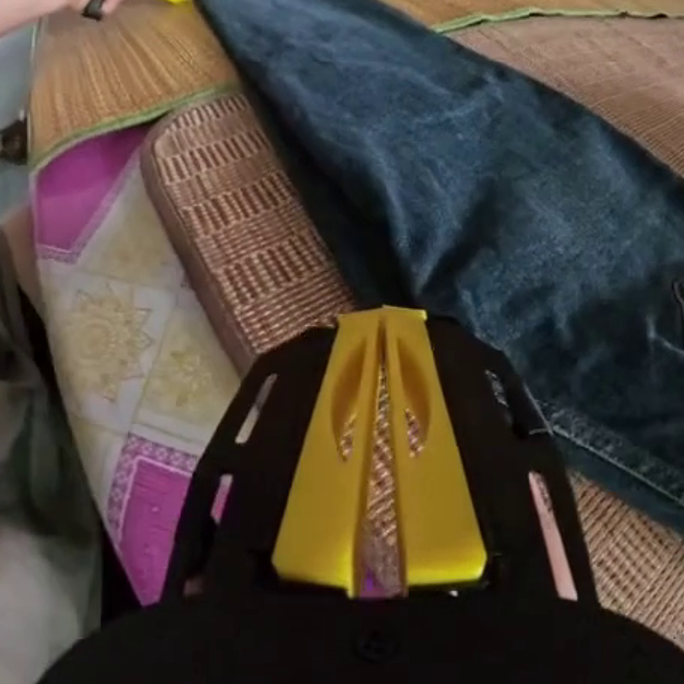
Query: Let me know the depth of the surface at (209, 332). Report lengths in cm. Digits only.
Result: 27.6
Query: Has the surface at (650, 51) got more than 20 cm of space between it and the camera?
Result: yep
Query: Determine the distance from the surface at (9, 335) to the surface at (543, 113). Report lengths in cm. Digits only.
Result: 68.5
Query: How far does the surface at (623, 424) lie from the point of view of this shot (cm)? Digits only.
Result: 20.5
Query: How far into the scene is the surface at (328, 459), counting from the camera (cm)? Digits only.
Result: 7.8
Query: How far does the surface at (307, 96) sit from the surface at (328, 459) (cm)? Digits only.
Result: 38.3
